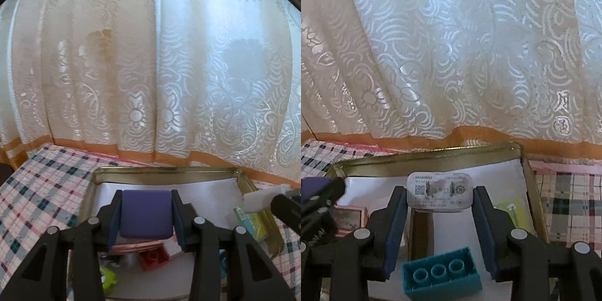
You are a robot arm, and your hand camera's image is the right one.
the white charger located at (438, 190) width across	2.2 centimeters.
range to the teal brick located at (441, 276)	15.2 centimeters.
object length the white charger located at (438, 190)	3.5 centimeters.
